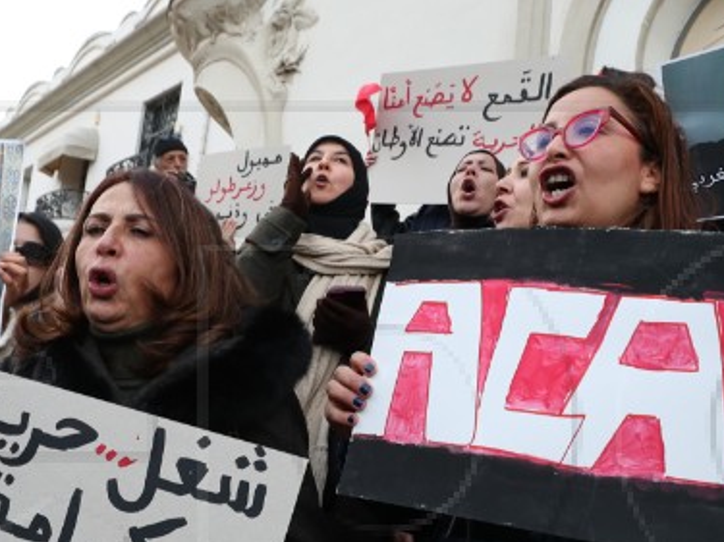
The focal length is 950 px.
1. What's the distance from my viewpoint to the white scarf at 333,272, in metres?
1.704
